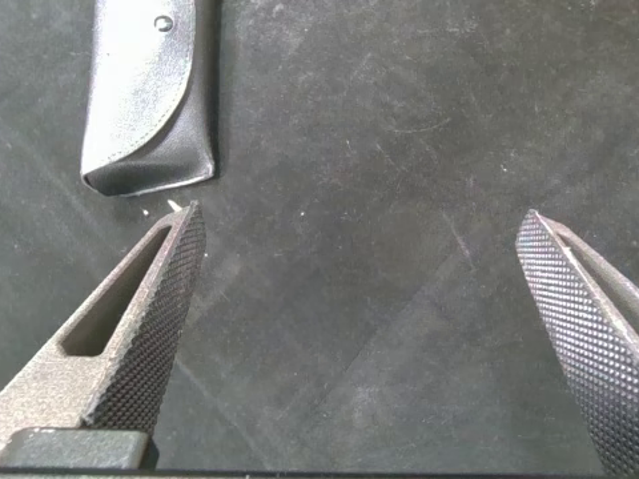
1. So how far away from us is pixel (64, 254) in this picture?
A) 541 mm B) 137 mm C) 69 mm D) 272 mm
D
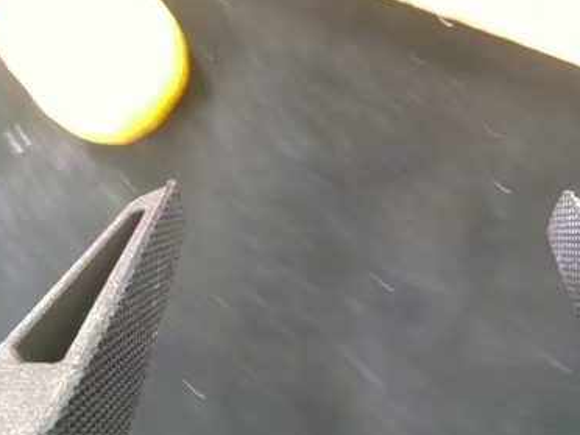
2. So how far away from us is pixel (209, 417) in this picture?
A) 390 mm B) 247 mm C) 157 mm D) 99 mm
B
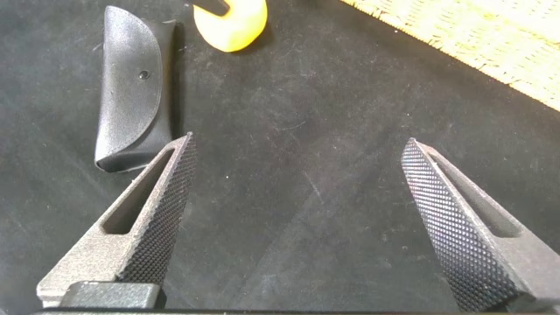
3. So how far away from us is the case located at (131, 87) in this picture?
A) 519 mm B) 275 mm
B
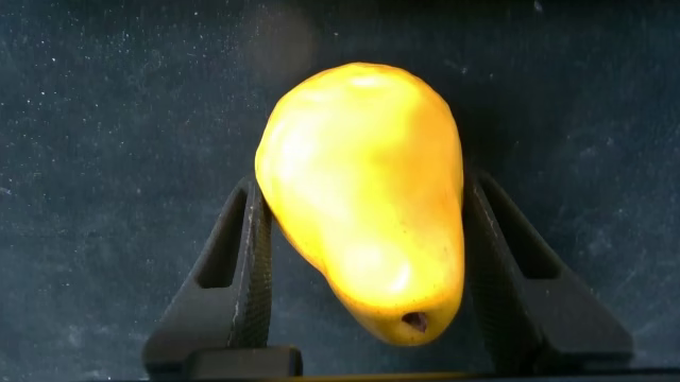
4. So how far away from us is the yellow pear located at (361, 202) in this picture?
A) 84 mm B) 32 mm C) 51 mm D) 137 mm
A
